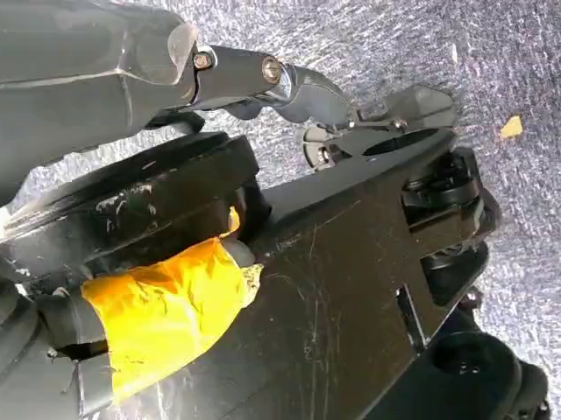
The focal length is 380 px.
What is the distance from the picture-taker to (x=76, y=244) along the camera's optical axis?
10.6 centimetres

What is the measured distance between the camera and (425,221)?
0.188m

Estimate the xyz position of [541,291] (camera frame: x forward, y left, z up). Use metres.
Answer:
(0.596, -0.396, -0.125)

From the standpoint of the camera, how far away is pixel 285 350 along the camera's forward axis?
0.133m

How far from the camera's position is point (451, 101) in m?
0.530

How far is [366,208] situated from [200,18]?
1.961 ft

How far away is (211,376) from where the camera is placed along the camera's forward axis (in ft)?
0.389

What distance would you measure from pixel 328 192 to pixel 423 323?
7.9cm

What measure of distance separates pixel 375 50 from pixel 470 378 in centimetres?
44.9

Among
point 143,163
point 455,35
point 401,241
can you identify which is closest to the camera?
point 143,163

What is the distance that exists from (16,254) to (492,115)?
0.573 meters

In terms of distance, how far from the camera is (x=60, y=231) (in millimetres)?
105

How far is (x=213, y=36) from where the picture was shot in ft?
2.075

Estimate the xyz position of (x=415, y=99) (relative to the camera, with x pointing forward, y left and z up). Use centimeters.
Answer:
(54.4, -18.9, 15.7)

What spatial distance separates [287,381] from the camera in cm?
13.3

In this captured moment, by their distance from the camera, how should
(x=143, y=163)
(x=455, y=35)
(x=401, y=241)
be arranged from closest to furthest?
(x=143, y=163), (x=401, y=241), (x=455, y=35)

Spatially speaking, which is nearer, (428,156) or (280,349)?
(280,349)

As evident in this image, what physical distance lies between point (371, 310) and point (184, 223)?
87 millimetres

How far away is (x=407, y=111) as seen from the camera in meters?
0.553

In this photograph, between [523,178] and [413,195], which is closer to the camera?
[413,195]

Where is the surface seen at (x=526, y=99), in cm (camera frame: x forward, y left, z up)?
(50.5, -31.6, 14.3)

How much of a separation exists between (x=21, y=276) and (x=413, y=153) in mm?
175

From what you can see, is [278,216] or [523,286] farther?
[523,286]
